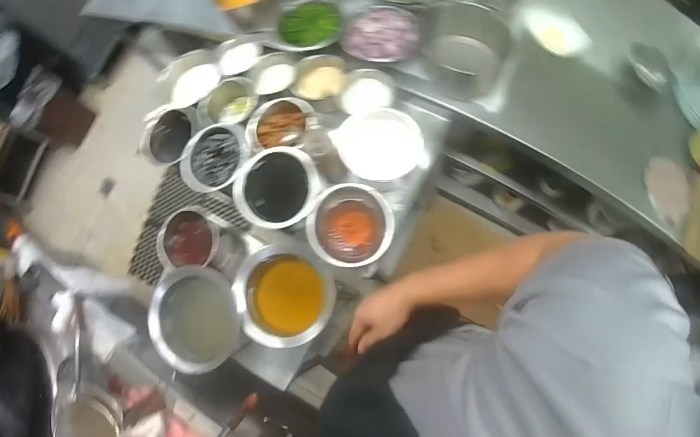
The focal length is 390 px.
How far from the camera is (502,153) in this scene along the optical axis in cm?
102.3

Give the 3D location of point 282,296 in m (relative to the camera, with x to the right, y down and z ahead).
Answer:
(-0.177, 0.206, 0.999)

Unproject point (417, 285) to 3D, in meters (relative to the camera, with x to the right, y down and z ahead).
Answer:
(0.097, 0.095, 0.539)

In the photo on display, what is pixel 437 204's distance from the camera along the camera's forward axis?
1.79 metres

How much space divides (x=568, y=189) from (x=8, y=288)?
1809 millimetres

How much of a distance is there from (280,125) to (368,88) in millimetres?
213

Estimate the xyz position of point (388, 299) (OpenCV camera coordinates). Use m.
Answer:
(0.057, 0.118, 0.557)

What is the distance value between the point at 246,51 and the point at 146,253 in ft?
4.00

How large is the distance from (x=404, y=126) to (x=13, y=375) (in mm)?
1350

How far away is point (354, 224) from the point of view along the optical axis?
0.73 metres

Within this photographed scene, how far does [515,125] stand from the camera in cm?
77.0

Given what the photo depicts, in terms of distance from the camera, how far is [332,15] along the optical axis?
798 mm

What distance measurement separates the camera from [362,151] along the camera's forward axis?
0.71m

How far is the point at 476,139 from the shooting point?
40.37 inches

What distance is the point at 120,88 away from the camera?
1842 millimetres

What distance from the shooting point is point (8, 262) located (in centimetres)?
89.6
